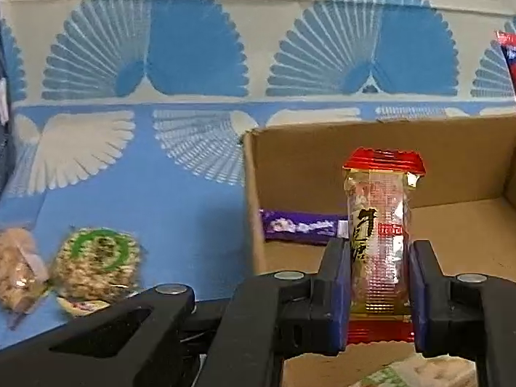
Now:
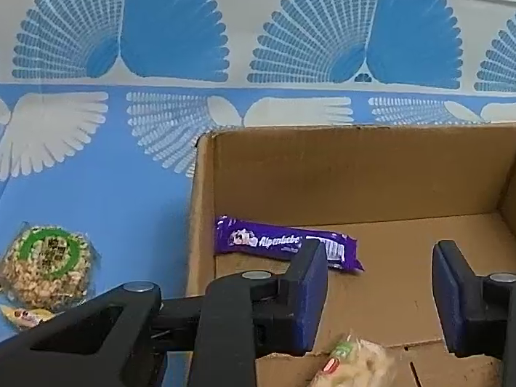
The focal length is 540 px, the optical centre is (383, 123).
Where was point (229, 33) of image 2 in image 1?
[247, 52]
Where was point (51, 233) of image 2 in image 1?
[98, 233]
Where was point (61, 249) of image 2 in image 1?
[110, 247]
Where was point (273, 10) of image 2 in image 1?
[287, 29]
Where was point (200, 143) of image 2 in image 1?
[243, 141]
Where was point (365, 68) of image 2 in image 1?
[371, 79]
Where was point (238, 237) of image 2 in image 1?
[277, 225]
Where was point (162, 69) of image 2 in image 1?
[186, 87]
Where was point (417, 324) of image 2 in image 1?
hidden
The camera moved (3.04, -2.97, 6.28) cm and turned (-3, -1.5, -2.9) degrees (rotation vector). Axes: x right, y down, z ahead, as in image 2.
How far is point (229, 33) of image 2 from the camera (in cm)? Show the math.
Same point in image 1: (247, 52)
Lens distortion: too large to triangulate
Depth ≈ 62.4 cm
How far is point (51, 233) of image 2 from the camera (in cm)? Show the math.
Same point in image 1: (98, 233)
Lens distortion: too large to triangulate
Depth ≈ 40.2 cm
